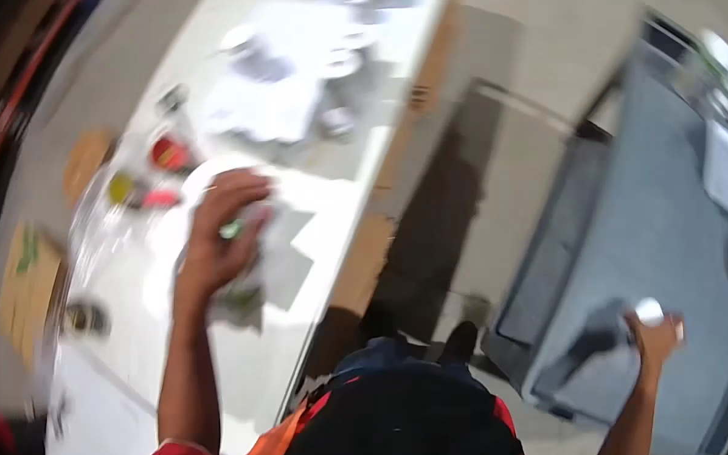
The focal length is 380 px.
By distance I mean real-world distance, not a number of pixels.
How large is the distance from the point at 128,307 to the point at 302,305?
0.46 m

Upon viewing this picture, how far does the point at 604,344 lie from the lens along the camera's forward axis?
612 mm

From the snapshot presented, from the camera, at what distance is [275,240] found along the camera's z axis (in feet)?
2.51

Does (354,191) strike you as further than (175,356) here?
Yes

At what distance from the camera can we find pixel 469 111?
1.53 metres

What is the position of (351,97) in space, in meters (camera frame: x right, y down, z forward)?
(-0.025, -0.262, 0.729)

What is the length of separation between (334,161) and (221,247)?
44.2 centimetres

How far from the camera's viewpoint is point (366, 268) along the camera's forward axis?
3.544ft

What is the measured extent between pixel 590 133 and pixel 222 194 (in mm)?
1334

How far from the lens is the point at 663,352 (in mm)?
461

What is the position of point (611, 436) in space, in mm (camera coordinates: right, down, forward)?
(360, 310, 395)

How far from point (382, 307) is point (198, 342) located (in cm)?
124.2

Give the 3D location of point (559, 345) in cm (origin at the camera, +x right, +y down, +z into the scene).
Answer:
(35.8, 22.0, 60.0)

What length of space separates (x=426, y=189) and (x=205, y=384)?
1.29m

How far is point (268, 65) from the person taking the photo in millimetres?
609

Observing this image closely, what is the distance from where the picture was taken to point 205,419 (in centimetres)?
37.1

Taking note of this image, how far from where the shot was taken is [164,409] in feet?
1.17

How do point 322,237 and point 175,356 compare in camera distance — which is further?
point 322,237

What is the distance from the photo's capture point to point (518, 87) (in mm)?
1417

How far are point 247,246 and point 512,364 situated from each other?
69.0 cm
